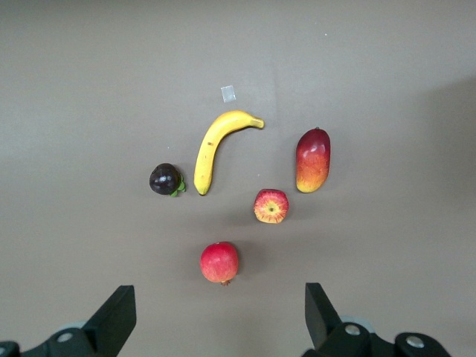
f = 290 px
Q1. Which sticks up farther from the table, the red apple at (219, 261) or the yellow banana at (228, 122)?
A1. red apple

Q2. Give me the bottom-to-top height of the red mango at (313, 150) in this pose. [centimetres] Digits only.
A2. 5.8

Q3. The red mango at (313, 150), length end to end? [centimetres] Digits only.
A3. 11.5

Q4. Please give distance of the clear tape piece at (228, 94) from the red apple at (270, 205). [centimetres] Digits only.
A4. 23.3

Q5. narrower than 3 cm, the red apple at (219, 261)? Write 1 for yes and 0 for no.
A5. 0

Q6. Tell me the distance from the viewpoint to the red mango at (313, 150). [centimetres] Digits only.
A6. 51.3

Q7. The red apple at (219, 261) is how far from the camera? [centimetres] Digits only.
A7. 54.8

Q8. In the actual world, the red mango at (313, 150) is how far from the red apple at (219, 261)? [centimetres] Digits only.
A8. 27.0

